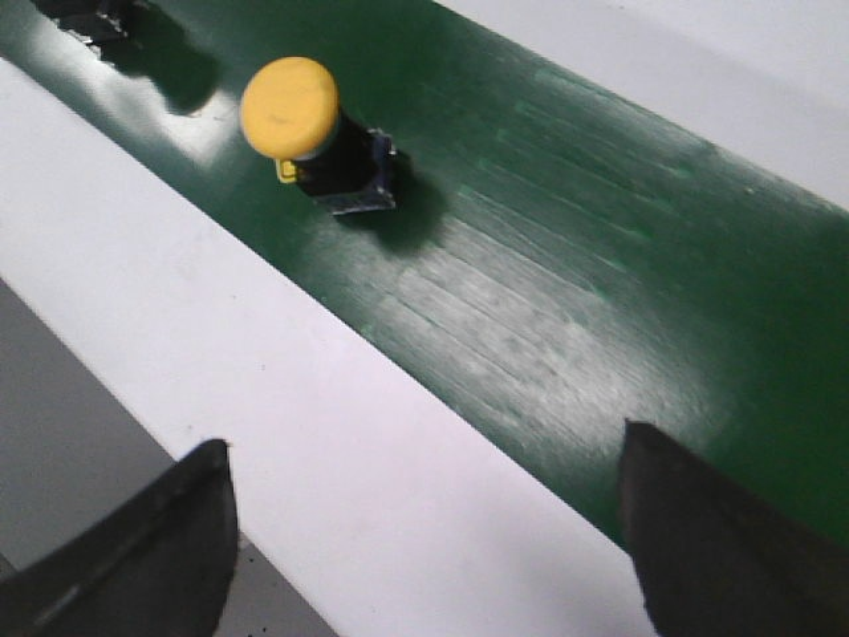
From the tips of the fingers, how far is it to the yellow button?
approximately 15.0 centimetres
how far do I still have to push forward to be even with the green conveyor belt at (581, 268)
approximately 15.5 centimetres
Sideways distance, fingertips to the green conveyor belt?
6.1 centimetres to the right
